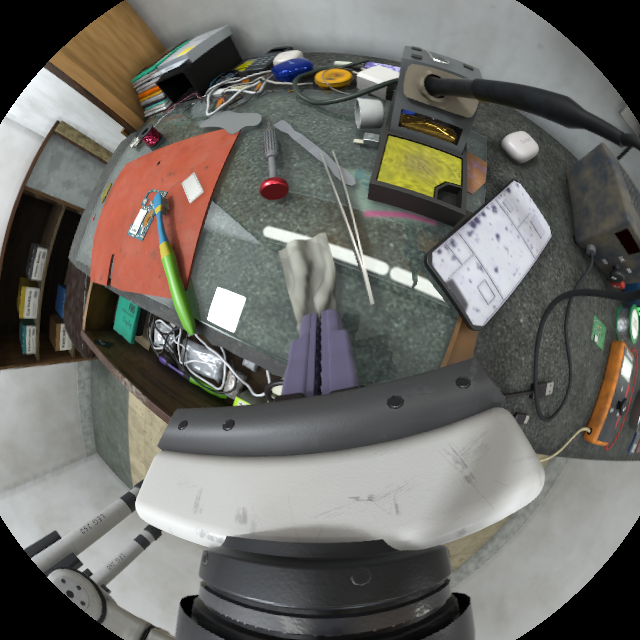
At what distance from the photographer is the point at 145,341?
367 mm

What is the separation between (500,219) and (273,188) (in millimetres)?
188

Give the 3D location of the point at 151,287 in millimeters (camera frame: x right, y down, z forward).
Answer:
(-167, -32, 179)

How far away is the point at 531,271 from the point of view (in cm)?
13.9

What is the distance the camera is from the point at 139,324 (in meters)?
0.353

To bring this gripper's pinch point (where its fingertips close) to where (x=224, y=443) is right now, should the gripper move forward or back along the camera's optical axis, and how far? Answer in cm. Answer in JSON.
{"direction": "back", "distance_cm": 9.7}

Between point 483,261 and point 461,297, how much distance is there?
0.121ft

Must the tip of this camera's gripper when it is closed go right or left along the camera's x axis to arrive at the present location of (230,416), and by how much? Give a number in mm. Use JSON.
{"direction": "left", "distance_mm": 31}

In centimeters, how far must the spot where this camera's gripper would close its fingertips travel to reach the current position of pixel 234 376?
23.1

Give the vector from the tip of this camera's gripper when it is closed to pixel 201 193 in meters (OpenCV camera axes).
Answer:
(-0.116, -0.124, 0.020)

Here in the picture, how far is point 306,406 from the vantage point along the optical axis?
0.063 meters

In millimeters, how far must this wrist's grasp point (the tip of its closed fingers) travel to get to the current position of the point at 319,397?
90

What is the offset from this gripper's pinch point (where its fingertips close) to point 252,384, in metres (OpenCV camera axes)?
(-0.108, 0.099, 0.183)

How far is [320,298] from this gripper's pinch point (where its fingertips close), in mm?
18

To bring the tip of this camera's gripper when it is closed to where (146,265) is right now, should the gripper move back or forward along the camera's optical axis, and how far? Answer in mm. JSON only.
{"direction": "forward", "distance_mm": 29}

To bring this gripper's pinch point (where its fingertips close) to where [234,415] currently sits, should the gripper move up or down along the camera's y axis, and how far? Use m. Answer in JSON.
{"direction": "down", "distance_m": 0.028}

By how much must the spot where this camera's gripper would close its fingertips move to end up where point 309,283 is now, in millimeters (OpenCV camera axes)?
(-9, -29, 5)

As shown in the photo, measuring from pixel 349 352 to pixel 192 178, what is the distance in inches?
9.01

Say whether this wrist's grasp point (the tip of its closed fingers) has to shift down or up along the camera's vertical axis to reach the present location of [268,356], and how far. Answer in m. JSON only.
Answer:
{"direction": "down", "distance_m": 0.025}

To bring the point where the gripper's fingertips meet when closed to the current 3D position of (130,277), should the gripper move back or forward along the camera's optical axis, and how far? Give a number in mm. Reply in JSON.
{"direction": "forward", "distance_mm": 33}
